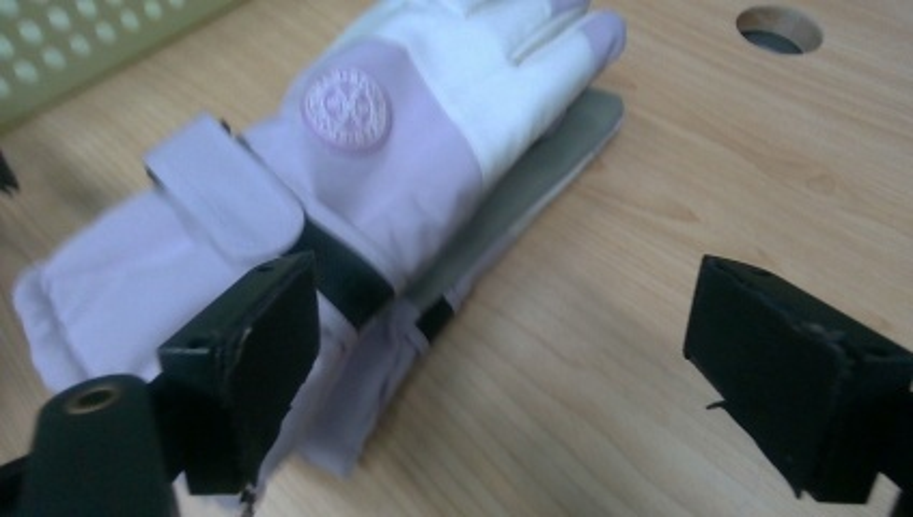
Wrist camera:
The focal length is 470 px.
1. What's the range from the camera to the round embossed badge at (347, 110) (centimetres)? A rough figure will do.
15 cm.
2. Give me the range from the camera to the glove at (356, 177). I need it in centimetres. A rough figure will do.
15 cm.
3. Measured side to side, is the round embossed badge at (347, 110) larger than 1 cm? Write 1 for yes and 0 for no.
1
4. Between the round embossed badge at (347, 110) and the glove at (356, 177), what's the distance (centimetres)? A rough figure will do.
2 cm.
